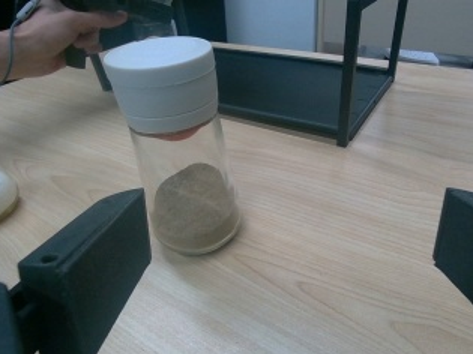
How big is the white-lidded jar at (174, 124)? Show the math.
True size ≈ 16.1 cm
Edges: (153, 37), (206, 251)
Size in pixels = sqrt((206 - 153)^2 + (251 - 37)^2) = 220 px
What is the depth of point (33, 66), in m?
0.41
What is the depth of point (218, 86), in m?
0.53
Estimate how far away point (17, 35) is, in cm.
39.0
